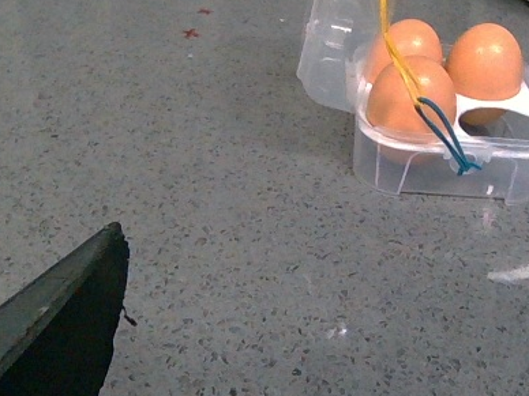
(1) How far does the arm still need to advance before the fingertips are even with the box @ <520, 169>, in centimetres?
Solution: 14 cm along the approach axis.
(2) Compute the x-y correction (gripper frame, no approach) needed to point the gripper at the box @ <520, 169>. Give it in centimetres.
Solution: You'd move 10 cm right and 8 cm down.
